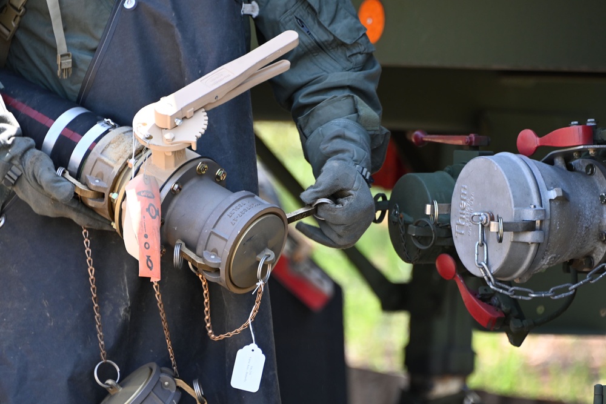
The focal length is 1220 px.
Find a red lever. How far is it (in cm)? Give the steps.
Position in the image: (555, 139)
Opposite edges: (517, 144), (592, 133)
Apparent size = sqrt((592 - 517)**2 + (144 - 133)**2) = 76 px
True size ~ 11.6 cm
Distance = focal length * true size / apparent size = 1220 * 11.6 / 76 = 186.2 cm
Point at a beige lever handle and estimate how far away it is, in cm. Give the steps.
Position in the image: (220, 82)
Opposite edges: (154, 120), (297, 34)
Apparent size = sqrt((297 - 154)**2 + (120 - 34)**2) = 167 px
True size ~ 23.7 cm
Distance = focal length * true size / apparent size = 1220 * 23.7 / 167 = 173.1 cm
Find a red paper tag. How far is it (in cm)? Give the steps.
Position in the image: (146, 223)
Opposite edges: (141, 175), (152, 281)
Apparent size = sqrt((152 - 141)**2 + (281 - 175)**2) = 107 px
True size ~ 15.0 cm
Distance = focal length * true size / apparent size = 1220 * 15.0 / 107 = 171.0 cm
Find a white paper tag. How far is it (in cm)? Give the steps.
Position in the image: (248, 368)
Opposite edges: (243, 389), (253, 343)
Apparent size = sqrt((253 - 243)**2 + (389 - 343)**2) = 47 px
True size ~ 7.4 cm
Distance = focal length * true size / apparent size = 1220 * 7.4 / 47 = 192.1 cm
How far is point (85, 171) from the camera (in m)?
1.819
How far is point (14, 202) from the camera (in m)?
1.897
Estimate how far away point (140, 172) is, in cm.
176.8
